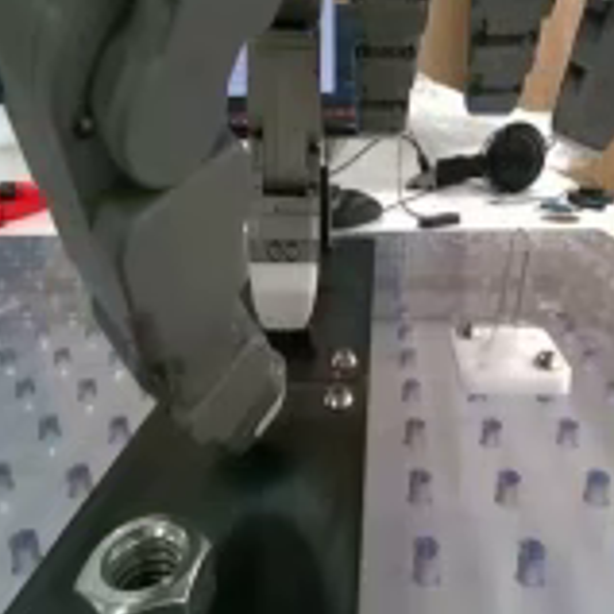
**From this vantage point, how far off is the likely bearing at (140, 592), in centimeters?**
8.2

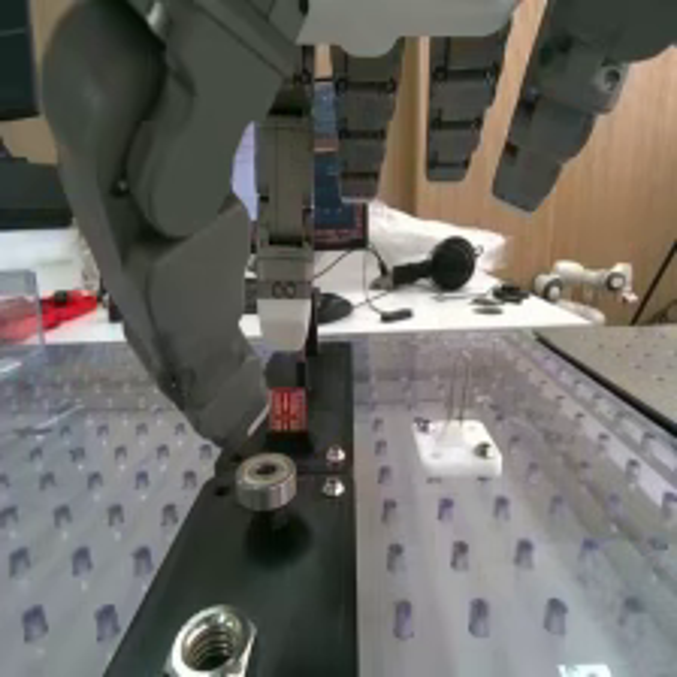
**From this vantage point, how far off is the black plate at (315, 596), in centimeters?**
13.1

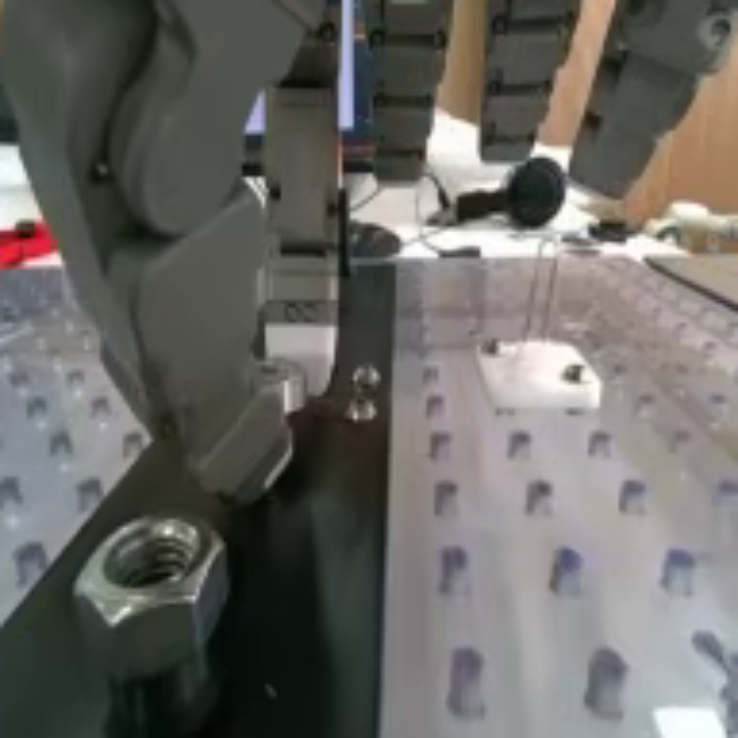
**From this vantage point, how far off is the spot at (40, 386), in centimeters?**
21.1

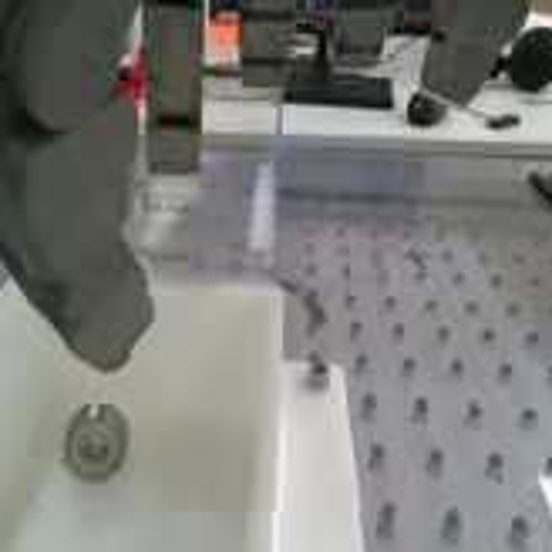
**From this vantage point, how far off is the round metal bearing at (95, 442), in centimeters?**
18.4

